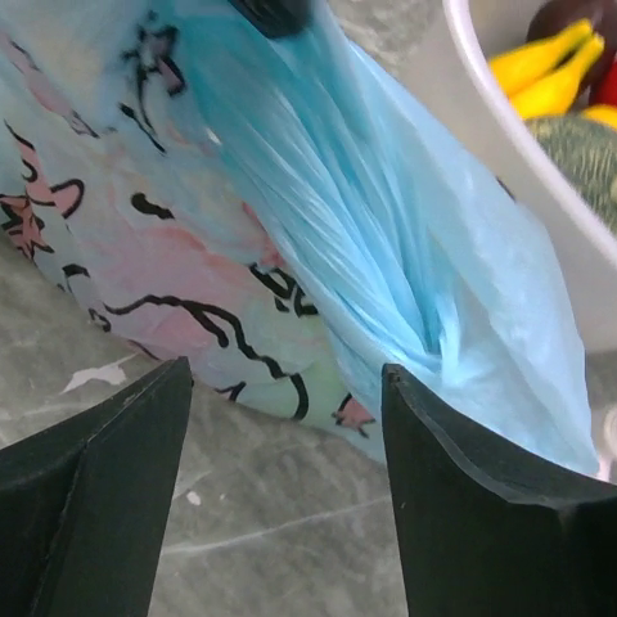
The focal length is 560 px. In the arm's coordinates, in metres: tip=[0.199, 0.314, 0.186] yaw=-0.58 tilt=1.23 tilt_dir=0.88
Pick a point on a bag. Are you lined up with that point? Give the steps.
Bag: at (219, 180)
Going straight down, the gripper lands at: (191, 441)
Offset right in the picture ≈ -0.020 m, after correcting for the viewing angle (in raw pixels, the point is right of the landing spot)
Offset up in the picture ≈ 0.058 m
Picture right, in the arm's axes = (cos(yaw), sin(yaw)) = (cos(-0.58), sin(-0.58)) = (0.836, -0.548)
Picture up, in the arm's axes = (-sin(yaw), cos(yaw)) = (0.548, 0.836)
Move = offset right × picture right + offset up × picture up = -0.020 × (0.836, -0.548) + 0.058 × (0.548, 0.836) = (0.015, 0.059) m
Goal = tip + move = (0.199, 0.314) + (0.015, 0.059) = (0.214, 0.373) m
Distance to move = √(0.015² + 0.059²) = 0.061 m
Lined up (within 0.02 m)? 0.061 ≥ 0.02, so no
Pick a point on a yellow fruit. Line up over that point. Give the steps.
Yellow fruit: at (522, 64)
Going straight down, the gripper lands at: (191, 441)
Offset right in the picture ≈ 0.224 m
Offset up in the picture ≈ 0.286 m
Picture right, in the arm's axes = (cos(yaw), sin(yaw)) = (cos(-0.58), sin(-0.58)) = (0.836, -0.548)
Picture up, in the arm's axes = (-sin(yaw), cos(yaw)) = (0.548, 0.836)
Move = offset right × picture right + offset up × picture up = 0.224 × (0.836, -0.548) + 0.286 × (0.548, 0.836) = (0.344, 0.116) m
Goal = tip + move = (0.199, 0.314) + (0.344, 0.116) = (0.543, 0.430) m
Distance to move = √(0.344² + 0.116²) = 0.363 m
Lined up before the move (within 0.02 m)? 0.363 ≥ 0.02, so no
